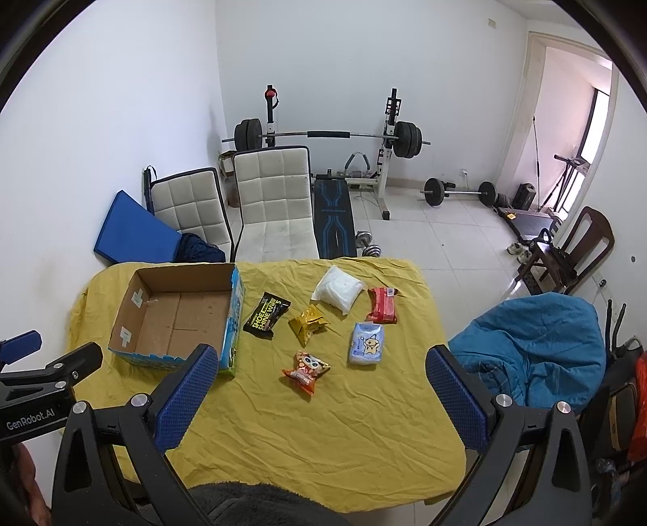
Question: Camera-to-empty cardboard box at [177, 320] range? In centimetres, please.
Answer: That's 59.0 cm.

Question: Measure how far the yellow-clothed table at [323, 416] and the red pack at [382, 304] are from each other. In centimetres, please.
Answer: Roughly 30.7 cm in a straight line.

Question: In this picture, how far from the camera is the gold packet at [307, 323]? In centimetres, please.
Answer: The gold packet at [307, 323] sits about 57.9 cm away.

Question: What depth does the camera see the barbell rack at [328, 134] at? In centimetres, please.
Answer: Looks like 167.9 cm.

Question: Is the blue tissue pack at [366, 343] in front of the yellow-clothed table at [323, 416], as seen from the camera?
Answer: No.

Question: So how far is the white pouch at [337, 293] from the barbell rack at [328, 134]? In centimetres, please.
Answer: ~152.4 cm

